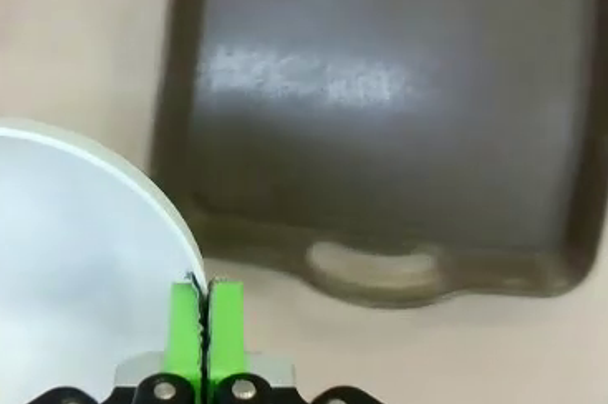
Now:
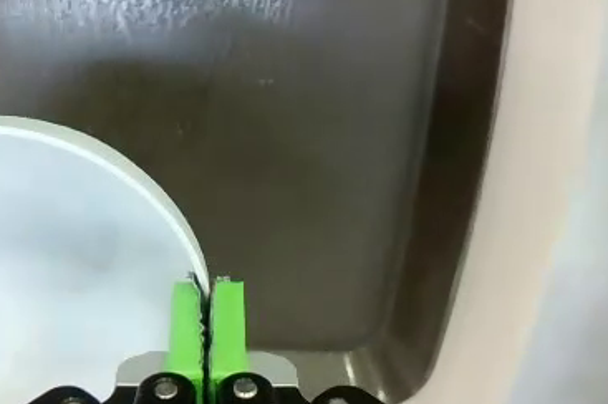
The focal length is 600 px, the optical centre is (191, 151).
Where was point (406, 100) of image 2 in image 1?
[573, 62]
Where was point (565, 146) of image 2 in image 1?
out of view
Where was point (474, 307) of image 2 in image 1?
out of view
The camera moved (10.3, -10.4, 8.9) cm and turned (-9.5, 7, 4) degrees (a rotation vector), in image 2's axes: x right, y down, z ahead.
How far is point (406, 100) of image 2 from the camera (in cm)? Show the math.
Match in image 1: (573, 62)
Lens distortion: too large to triangulate
Depth by eye: about 24.6 cm
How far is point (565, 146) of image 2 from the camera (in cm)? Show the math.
Match in image 1: out of view, so can't triangulate
Depth by eye: about 24.9 cm
